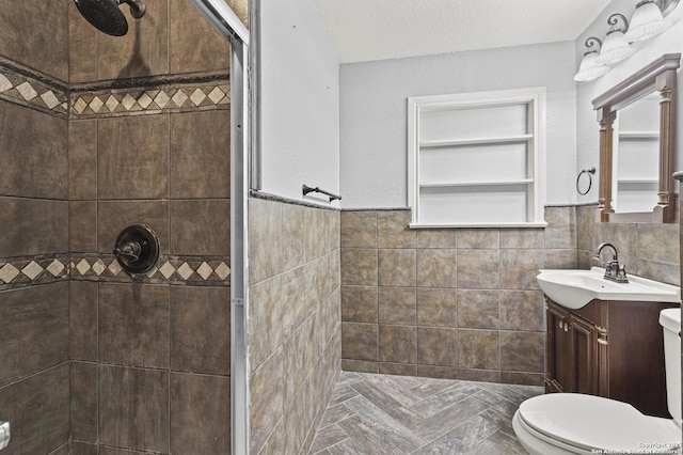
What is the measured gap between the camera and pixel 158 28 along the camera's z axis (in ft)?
4.55

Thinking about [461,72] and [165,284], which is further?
[461,72]

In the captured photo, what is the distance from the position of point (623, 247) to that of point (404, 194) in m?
1.43

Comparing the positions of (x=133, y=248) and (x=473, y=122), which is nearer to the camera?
(x=133, y=248)

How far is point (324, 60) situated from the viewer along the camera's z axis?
2498mm

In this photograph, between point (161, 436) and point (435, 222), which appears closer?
point (161, 436)

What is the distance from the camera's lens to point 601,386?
1.73 meters

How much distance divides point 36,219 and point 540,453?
206 centimetres

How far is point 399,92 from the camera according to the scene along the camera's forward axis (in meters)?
2.89

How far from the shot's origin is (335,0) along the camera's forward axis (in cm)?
219

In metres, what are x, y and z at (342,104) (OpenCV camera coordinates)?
(0.00, -1.03, 2.97)

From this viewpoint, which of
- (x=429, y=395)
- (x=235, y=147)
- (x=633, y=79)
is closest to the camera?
(x=235, y=147)

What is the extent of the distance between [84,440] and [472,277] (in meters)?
2.47

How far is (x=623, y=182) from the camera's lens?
2.13 metres

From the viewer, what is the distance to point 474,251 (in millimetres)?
2746

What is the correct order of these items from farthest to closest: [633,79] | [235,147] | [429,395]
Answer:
1. [429,395]
2. [633,79]
3. [235,147]

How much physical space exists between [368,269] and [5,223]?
2.19 meters

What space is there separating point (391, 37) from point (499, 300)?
2103 millimetres

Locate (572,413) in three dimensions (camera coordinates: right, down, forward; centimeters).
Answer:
(90, 73, 140)

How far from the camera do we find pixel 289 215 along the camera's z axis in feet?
5.63

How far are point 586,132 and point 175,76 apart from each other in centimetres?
264

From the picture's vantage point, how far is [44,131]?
4.58ft

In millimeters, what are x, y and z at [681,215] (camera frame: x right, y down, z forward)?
(667, -24, 702)
